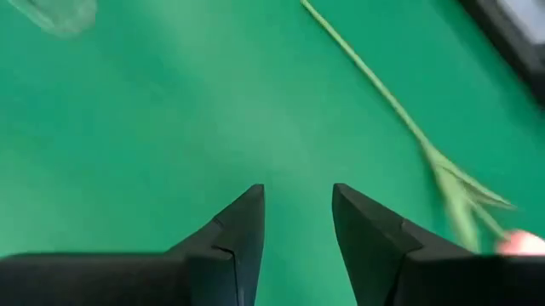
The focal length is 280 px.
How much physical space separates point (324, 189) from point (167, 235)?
0.485ft

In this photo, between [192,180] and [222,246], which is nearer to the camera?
[222,246]

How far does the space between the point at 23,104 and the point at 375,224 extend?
1.071ft

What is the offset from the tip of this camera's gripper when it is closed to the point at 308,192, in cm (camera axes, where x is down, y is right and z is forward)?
(2.0, 2.4, 14.7)

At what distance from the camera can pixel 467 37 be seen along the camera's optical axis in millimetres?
282

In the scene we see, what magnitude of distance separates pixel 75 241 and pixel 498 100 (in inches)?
16.70

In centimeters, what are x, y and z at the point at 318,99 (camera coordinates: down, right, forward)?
(-5.1, 4.5, 26.8)

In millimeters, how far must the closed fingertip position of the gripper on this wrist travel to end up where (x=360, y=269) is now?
35

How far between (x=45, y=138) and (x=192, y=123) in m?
0.136

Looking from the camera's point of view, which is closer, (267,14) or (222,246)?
(222,246)

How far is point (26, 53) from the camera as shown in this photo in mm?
265

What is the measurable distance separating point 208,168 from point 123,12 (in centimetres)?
17.9

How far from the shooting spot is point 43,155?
0.251m

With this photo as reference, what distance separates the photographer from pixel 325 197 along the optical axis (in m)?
0.256

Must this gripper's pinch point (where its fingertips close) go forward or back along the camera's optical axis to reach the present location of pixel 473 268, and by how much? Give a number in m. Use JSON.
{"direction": "back", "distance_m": 0.066}

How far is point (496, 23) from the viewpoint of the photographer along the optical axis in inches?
10.93

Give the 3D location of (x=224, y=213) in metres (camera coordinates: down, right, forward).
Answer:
(0.018, -0.013, 0.077)

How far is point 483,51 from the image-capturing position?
0.281m

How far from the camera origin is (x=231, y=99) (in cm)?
26.4

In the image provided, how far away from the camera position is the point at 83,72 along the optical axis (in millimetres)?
263

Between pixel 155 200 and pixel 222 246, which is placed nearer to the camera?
pixel 222 246

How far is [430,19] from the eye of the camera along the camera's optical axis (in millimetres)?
283

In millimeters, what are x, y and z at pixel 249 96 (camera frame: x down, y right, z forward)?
(-52, -21, 265)

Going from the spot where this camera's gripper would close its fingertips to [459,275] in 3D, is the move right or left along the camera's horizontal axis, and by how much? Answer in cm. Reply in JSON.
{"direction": "right", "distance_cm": 2.1}

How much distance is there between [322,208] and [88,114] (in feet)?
0.777
